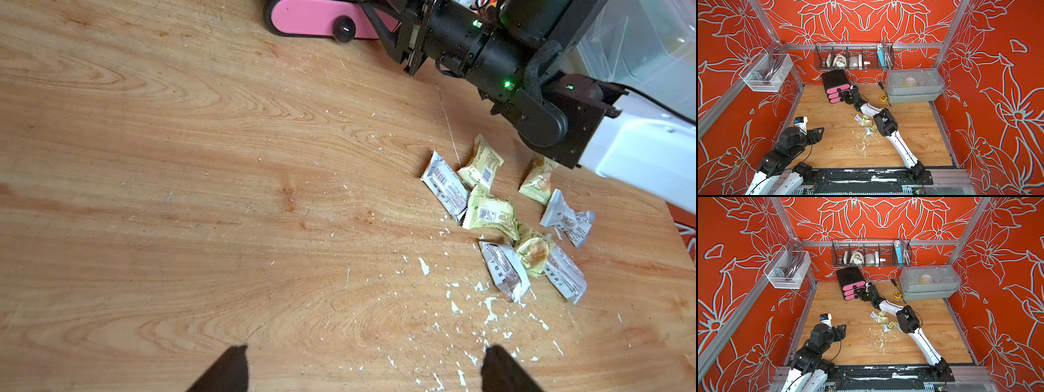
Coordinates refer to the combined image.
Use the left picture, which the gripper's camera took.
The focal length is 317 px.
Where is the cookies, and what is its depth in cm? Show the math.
Pixel: (490, 213)
Opposite edges: (467, 204), (515, 216)
Size in pixels = √((515 − 467)² + (216 − 204)²) = 49 px
True size ≈ 6.4 cm
Distance from the camera = focal length × true size ÷ size in pixels = 317 × 6.4 ÷ 49 = 41.4 cm
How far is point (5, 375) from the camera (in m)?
0.195
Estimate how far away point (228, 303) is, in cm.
25.9
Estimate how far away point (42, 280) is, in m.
0.219
